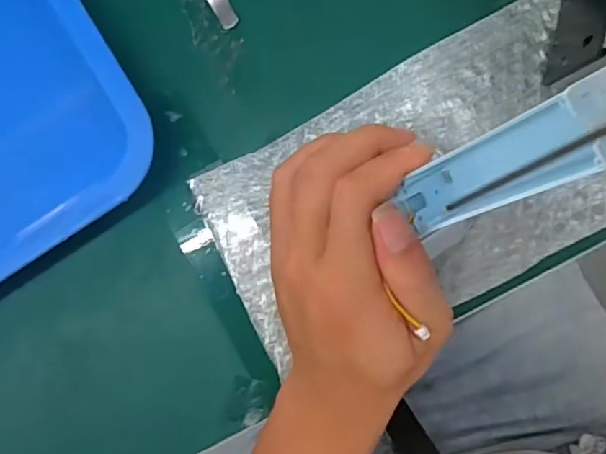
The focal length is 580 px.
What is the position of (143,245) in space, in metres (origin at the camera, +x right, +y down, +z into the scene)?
(-0.090, 0.009, 0.325)

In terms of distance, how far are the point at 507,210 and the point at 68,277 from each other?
0.24m

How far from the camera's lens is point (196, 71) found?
321 millimetres

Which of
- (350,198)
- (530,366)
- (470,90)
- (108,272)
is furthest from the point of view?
(530,366)

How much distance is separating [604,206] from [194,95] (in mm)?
227

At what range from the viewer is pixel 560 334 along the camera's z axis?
0.46 metres

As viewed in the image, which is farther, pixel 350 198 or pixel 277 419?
pixel 277 419

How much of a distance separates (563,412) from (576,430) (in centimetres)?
1.4

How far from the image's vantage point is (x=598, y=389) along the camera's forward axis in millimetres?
444

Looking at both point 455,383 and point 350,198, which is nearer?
point 350,198

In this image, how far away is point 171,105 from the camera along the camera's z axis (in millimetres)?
323

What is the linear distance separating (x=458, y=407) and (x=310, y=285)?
0.27 m

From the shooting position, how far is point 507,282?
30.4 cm

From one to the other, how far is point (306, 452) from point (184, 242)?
0.413 ft

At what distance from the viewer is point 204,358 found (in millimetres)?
333

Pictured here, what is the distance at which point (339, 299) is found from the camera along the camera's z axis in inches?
9.41

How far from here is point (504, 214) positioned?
0.973 ft

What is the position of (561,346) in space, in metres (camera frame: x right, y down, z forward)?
(0.195, 0.089, 0.453)

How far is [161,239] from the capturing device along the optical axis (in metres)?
0.32

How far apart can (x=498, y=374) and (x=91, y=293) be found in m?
0.31

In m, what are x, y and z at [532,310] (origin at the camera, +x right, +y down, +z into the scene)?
(0.177, 0.063, 0.461)

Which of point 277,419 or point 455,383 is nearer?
point 277,419

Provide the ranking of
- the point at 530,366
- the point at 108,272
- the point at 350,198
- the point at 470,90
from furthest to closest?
the point at 530,366
the point at 108,272
the point at 470,90
the point at 350,198
